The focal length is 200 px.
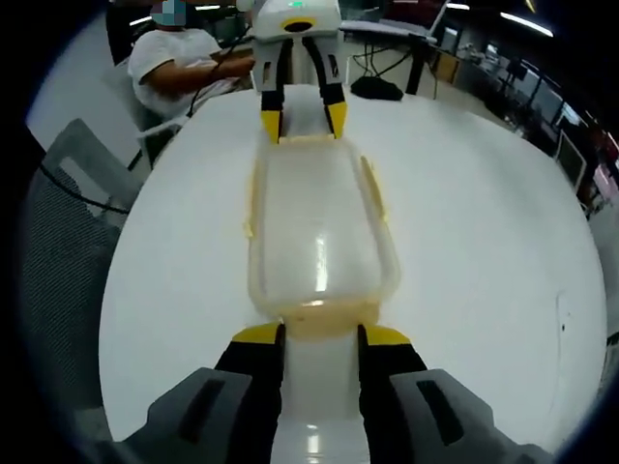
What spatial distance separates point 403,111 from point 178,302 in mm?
401

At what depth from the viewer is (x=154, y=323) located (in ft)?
0.396

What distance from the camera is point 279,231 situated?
6.44 inches

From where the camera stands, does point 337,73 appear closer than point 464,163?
Yes

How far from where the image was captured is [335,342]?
122 mm

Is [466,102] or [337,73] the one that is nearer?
[337,73]

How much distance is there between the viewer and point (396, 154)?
0.216m

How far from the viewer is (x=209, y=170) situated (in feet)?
0.673

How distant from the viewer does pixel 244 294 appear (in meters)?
0.138

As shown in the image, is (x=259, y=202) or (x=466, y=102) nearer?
(x=259, y=202)

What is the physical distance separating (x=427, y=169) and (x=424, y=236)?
0.096 metres

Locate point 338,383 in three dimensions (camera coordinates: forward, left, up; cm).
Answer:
(10.8, -1.4, -9.7)

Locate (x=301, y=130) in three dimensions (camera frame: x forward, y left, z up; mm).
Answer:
(238, 21, 133)

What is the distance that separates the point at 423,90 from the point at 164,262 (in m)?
3.402

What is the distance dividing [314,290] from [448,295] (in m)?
0.108

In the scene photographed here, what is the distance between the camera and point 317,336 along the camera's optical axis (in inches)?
4.89

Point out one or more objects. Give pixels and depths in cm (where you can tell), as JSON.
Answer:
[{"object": "side latches", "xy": [372, 188], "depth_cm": 18.6}, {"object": "seated person", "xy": [179, 63]}]

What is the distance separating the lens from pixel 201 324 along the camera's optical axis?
125 millimetres
